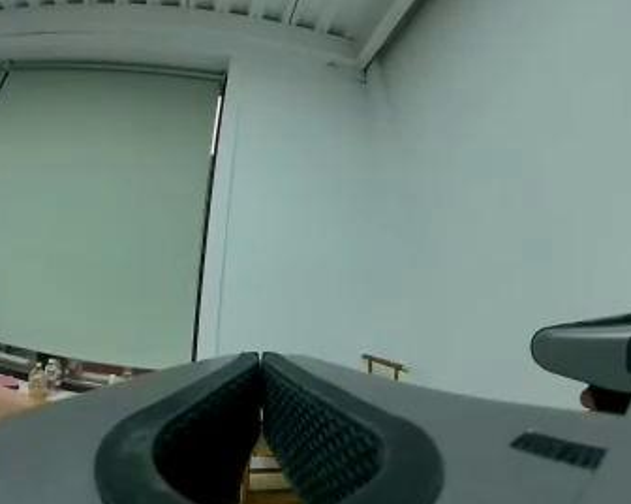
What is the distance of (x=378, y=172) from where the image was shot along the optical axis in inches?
73.64

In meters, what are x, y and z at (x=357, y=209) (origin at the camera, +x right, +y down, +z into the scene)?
(0.266, -0.258, 1.779)

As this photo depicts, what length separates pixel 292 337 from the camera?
1.535 meters

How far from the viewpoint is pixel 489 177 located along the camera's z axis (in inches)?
46.09

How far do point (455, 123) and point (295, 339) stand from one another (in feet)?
4.559

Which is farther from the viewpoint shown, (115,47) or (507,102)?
(115,47)

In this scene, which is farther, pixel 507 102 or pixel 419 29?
pixel 419 29

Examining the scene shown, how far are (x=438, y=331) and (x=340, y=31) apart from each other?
2.105 meters

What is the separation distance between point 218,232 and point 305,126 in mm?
882

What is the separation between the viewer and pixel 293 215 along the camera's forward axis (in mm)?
1614

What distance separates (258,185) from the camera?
1553mm

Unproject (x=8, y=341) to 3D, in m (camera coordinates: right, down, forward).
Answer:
(-1.745, 0.623, 1.074)

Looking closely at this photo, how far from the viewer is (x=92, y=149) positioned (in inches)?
53.90

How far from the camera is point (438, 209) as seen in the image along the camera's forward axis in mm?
1454

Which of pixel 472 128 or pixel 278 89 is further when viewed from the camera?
pixel 278 89

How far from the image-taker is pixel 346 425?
0.076 meters

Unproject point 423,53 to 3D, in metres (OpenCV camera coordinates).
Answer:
(0.708, -1.159, 1.474)

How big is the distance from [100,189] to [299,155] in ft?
4.135

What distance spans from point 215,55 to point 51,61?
1.329 metres

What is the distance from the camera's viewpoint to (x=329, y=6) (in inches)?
61.13

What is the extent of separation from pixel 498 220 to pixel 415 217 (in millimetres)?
511
